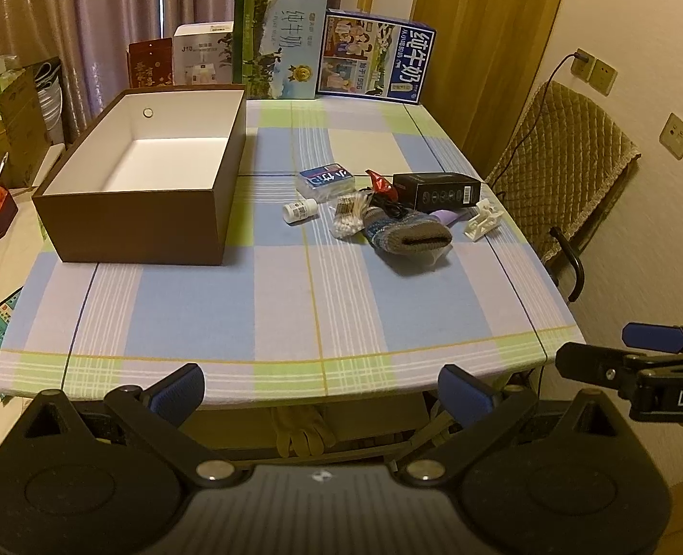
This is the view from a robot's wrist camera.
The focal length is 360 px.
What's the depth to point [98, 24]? Roughly 105.7 cm.
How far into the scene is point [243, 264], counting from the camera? Roughly 44.5 cm.
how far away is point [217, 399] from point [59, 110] Roughly 166.2 cm.
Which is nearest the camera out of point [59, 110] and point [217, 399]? Point [217, 399].
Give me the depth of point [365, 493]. Roughly 5.4 cm.
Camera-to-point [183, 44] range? Roughly 61.6 cm.
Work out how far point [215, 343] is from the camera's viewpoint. Roughly 36.4 cm.
